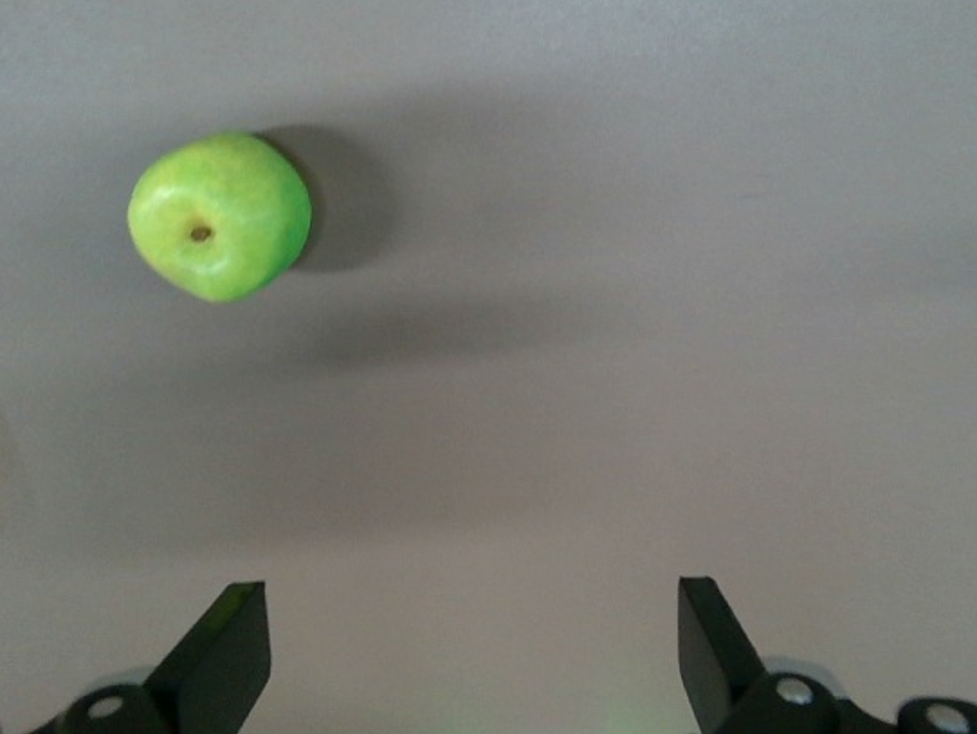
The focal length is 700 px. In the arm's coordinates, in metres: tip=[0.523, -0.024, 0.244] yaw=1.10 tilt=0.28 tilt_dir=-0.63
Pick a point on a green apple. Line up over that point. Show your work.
Green apple: pixel (220, 210)
Spot straight below the gripper: (515, 273)
Offset right in the picture ≈ -0.130 m
Offset up in the picture ≈ 0.052 m
Picture right, in the arm's axes = (cos(yaw), sin(yaw)) = (cos(1.10), sin(1.10)) = (0.454, 0.891)
Picture up, in the arm's axes = (-sin(yaw), cos(yaw)) = (-0.891, 0.454)
Move = offset right × picture right + offset up × picture up = -0.130 × (0.454, 0.891) + 0.052 × (-0.891, 0.454) = (-0.105, -0.092) m
New position = tip + move = (0.523, -0.024) + (-0.105, -0.092) = (0.418, -0.116) m
Length of the move = √((-0.105)² + (-0.092)²) = 0.140 m
Lined up already (within 0.02 m)? 0.140 ≥ 0.02, so no
